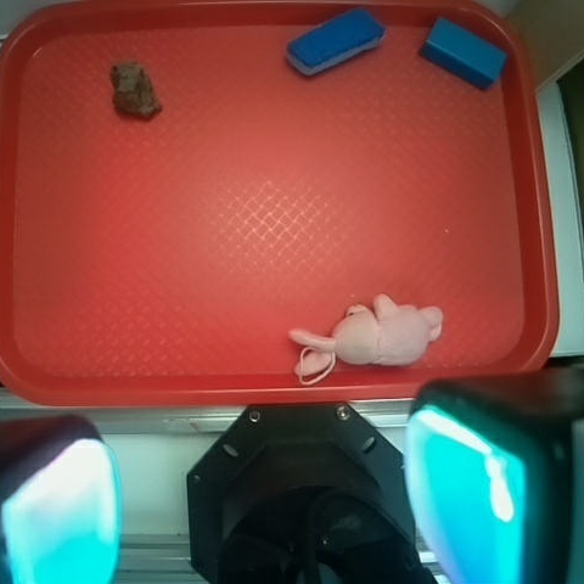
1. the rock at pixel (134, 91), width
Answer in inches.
1.1 in
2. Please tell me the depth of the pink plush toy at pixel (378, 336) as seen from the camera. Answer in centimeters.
Roughly 26.0 cm from the viewpoint.
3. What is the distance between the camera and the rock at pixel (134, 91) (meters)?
About 0.261 m from the camera.
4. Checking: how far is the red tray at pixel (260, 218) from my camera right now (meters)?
The red tray at pixel (260, 218) sits about 0.285 m away.
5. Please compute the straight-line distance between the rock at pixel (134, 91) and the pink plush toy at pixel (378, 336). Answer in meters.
They're about 0.229 m apart.
